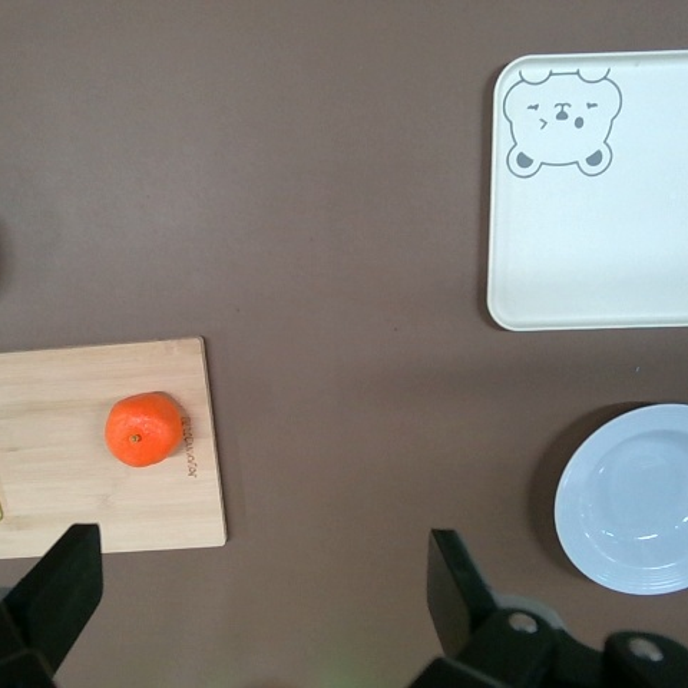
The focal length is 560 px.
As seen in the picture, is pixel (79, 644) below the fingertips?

yes

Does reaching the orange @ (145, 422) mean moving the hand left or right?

left

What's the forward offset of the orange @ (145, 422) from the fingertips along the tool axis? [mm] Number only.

374

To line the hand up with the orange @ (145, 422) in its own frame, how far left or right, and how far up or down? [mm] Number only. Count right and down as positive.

-142, 41

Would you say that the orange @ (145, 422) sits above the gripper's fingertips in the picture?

yes

